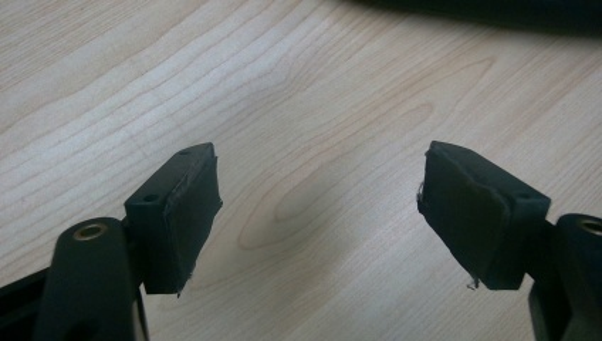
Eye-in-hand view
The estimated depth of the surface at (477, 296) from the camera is 6.0 inches.
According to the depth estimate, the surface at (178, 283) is 3.0 inches from the camera.
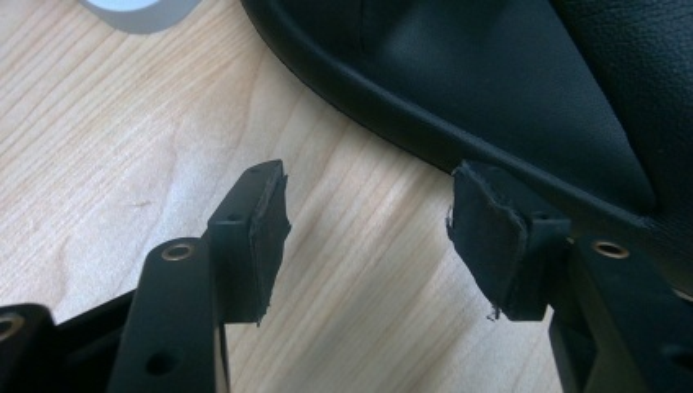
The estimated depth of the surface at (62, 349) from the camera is 2.4 inches.
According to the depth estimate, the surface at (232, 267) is 2.9 inches from the camera.
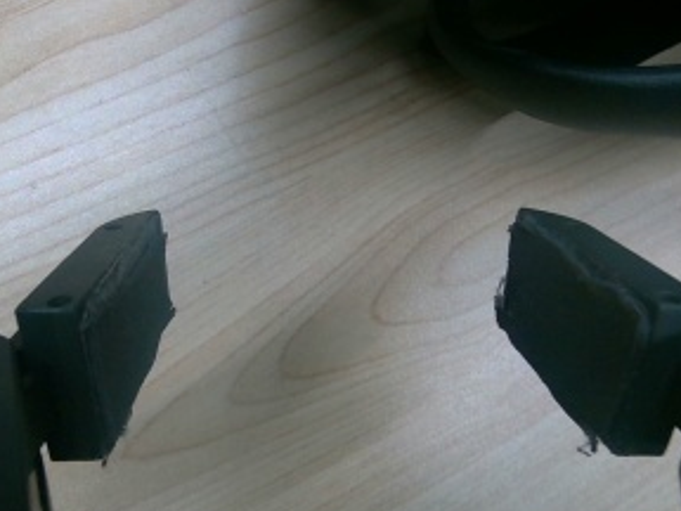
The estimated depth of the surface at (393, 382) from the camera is 5.6 inches.
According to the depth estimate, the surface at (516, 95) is 4.8 inches from the camera.
